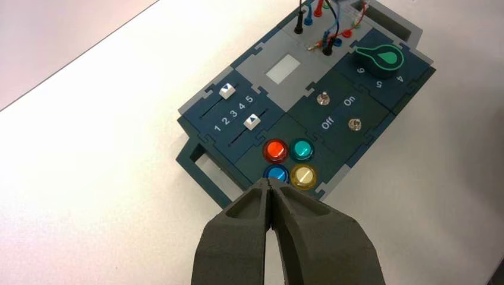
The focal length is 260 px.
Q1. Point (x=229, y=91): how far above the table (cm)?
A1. 9.5 centimetres.

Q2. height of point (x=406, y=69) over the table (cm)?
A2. 8.6 centimetres.

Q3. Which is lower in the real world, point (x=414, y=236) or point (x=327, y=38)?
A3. Point (x=414, y=236).

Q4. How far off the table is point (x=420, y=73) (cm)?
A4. 8.6 centimetres.

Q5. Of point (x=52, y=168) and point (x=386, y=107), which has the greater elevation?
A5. Point (x=386, y=107).

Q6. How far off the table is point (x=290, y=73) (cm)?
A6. 8.5 centimetres.

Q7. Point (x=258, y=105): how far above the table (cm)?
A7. 8.5 centimetres.

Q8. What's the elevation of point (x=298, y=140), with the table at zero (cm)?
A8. 8.9 centimetres.

